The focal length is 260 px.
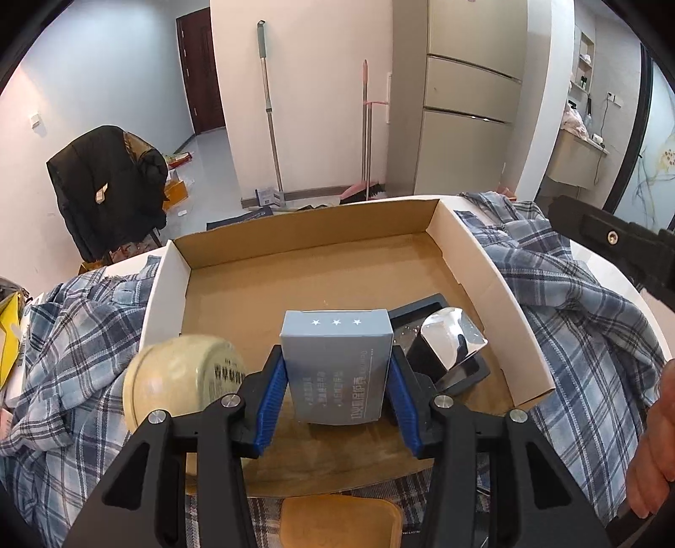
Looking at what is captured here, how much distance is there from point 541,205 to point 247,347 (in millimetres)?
2497

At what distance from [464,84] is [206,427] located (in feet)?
4.099

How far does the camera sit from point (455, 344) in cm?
11.6

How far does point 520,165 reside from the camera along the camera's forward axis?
1.142 m

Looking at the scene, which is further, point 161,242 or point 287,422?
point 161,242

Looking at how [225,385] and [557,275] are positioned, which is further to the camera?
[557,275]

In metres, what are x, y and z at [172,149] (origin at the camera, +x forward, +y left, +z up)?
(2.498, 2.116, 1.738)

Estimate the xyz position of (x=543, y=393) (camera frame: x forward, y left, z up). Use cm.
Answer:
(11.0, -12.6, -6.7)

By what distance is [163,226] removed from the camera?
1.211 meters

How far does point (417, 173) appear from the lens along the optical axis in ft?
3.578

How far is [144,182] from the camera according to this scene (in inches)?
35.26

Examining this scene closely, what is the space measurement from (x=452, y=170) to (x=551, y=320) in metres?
1.139

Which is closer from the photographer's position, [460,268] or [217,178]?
[460,268]

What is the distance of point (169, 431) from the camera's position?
5.6 centimetres

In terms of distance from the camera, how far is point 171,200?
1657 millimetres

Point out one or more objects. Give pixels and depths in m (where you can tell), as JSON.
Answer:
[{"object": "grey-blue carton", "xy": [337, 366], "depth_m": 0.107}, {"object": "shiny metal block", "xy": [454, 334], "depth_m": 0.119}, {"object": "black tray", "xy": [459, 371]}, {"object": "cream round tin", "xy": [183, 379], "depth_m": 0.084}, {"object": "cardboard box", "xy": [498, 313], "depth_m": 0.158}]

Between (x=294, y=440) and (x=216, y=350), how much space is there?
0.231ft

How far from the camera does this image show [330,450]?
0.413 ft
